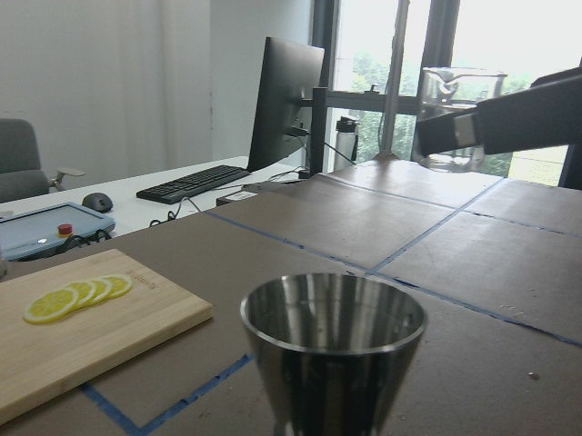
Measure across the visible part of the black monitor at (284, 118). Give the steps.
True size: about 31.7 cm
Opposite edges: (278, 161), (295, 42)
Apparent size = sqrt((295 - 278)^2 + (161 - 42)^2) = 120 px
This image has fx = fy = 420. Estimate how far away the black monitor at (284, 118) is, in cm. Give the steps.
Distance = focal length * true size / apparent size = 420 * 31.7 / 120 = 111.0 cm
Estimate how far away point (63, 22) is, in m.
2.322
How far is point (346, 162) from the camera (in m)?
1.418
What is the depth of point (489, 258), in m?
0.709
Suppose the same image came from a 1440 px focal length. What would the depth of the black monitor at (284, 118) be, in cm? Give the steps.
Distance = focal length * true size / apparent size = 1440 * 31.7 / 120 = 380.4 cm
